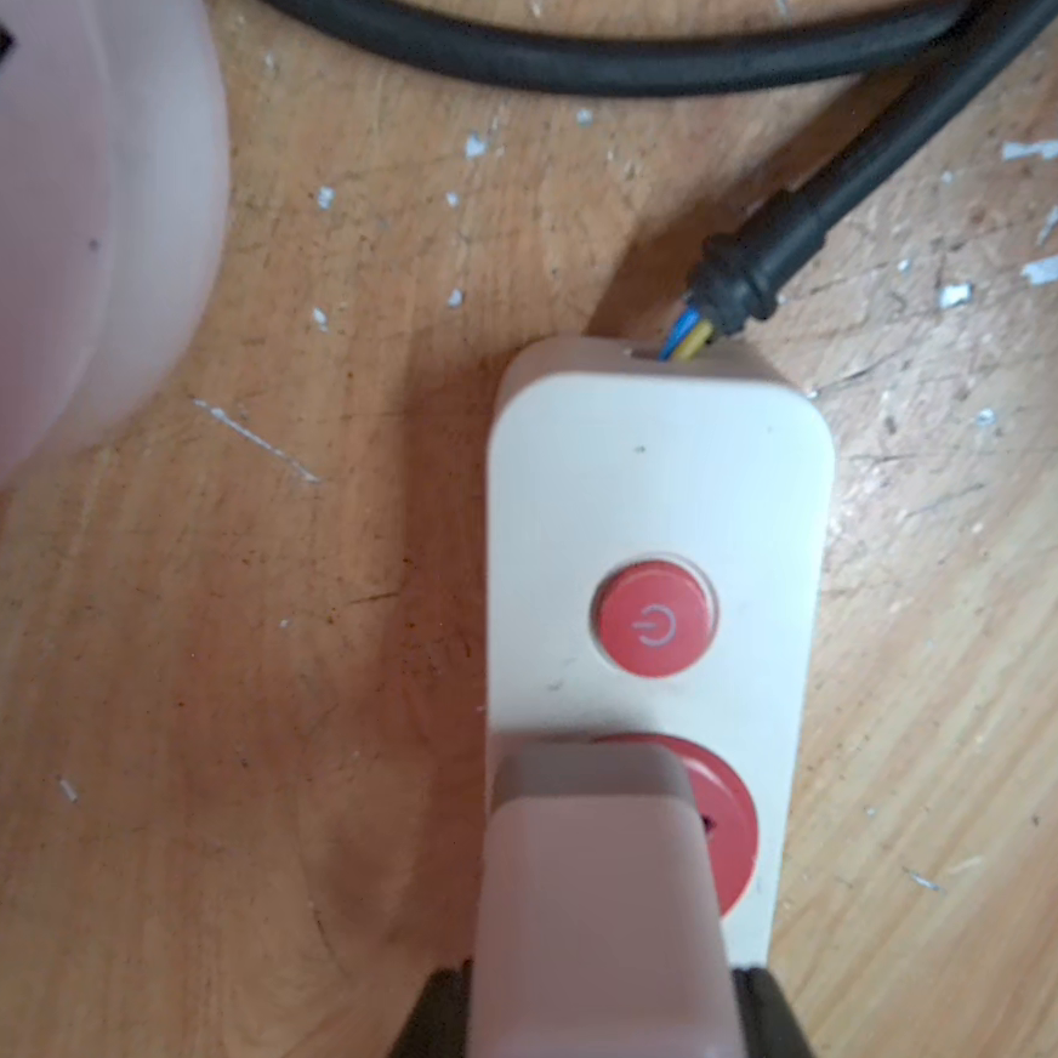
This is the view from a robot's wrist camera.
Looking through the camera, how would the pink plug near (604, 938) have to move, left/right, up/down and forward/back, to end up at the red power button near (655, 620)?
right 7mm; up 27mm; forward 26mm

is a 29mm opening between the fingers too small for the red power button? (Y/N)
N

